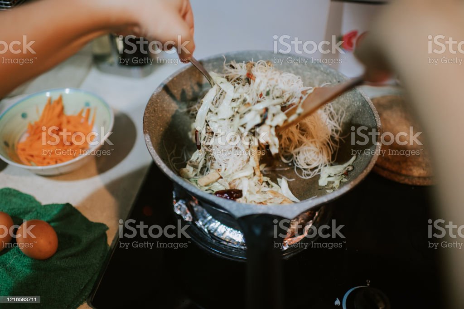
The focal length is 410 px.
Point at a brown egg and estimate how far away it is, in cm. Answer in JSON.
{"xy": [37, 239], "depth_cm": 47.9}
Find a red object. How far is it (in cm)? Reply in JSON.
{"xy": [229, 193], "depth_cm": 48.4}
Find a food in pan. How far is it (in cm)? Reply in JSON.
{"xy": [257, 138], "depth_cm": 50.4}
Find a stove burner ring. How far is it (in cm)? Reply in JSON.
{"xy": [234, 236], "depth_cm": 50.6}
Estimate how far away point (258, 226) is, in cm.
38.4
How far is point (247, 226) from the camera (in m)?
0.390
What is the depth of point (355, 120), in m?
0.520
